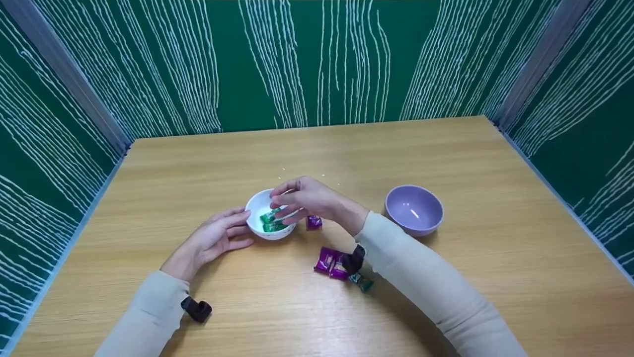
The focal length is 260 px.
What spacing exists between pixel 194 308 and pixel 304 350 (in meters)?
0.199

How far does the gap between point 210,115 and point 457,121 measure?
758mm

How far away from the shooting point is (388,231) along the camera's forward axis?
414 mm

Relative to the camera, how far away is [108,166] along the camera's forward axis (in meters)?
0.779

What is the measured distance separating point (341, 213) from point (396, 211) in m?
0.168

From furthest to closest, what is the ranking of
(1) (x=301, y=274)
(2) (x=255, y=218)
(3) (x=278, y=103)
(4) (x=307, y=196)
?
(3) (x=278, y=103) → (2) (x=255, y=218) → (1) (x=301, y=274) → (4) (x=307, y=196)

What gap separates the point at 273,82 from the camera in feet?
2.339

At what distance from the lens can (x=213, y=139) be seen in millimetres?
796

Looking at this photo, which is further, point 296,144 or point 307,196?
point 296,144

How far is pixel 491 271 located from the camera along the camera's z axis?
509 millimetres

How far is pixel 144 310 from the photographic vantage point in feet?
1.234

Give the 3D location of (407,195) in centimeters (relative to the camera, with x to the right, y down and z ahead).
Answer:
(19.0, 3.6, 56.3)

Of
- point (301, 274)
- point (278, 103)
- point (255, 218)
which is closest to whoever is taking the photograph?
point (301, 274)

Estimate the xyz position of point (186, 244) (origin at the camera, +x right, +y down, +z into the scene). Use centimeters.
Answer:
(-22.9, 11.5, 44.8)

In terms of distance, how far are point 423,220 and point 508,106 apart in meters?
0.548

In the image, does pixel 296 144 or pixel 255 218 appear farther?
pixel 296 144

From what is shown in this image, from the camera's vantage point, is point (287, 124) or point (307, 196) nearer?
point (307, 196)

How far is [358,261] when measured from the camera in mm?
441

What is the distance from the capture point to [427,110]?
829 millimetres

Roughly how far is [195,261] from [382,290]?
34.1 centimetres

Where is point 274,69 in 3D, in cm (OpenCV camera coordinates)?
(-11.1, -28.5, 68.4)

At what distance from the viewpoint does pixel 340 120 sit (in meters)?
0.823

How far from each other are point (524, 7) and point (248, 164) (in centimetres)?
76.7
